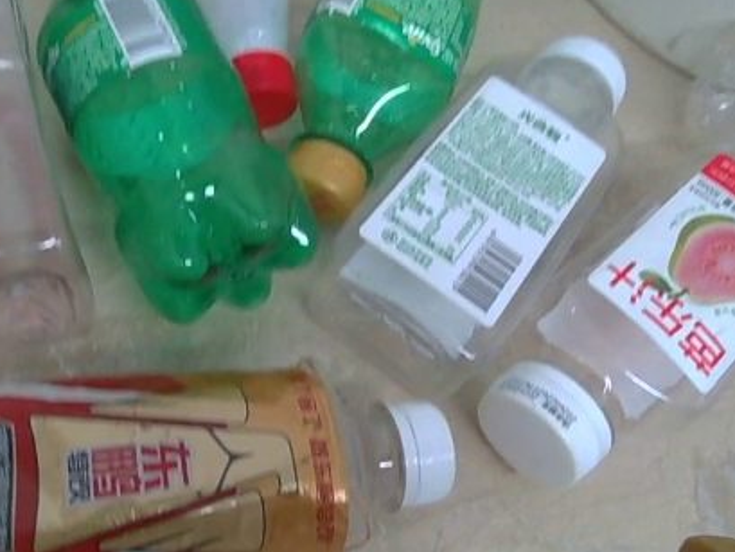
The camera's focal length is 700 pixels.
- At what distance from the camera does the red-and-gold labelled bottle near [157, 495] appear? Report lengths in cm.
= 15.5
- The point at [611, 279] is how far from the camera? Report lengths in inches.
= 9.3
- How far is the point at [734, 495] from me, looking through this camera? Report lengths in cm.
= 26.3
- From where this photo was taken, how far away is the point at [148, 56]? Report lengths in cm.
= 21.1
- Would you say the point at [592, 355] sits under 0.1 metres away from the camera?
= no
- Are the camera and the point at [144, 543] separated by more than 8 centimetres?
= yes
